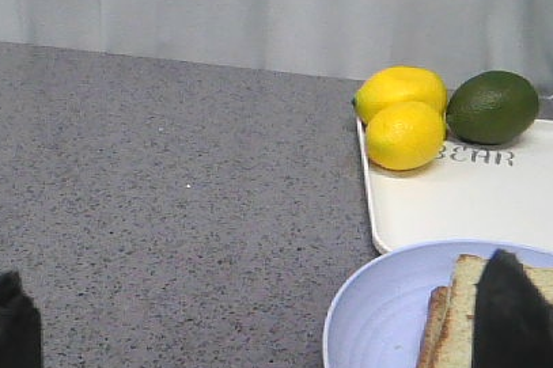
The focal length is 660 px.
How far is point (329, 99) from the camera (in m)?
0.700
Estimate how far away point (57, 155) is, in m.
0.543
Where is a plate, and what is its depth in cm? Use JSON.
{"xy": [377, 315], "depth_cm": 38.5}
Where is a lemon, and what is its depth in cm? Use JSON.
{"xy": [396, 84], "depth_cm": 59.0}
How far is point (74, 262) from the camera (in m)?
0.422
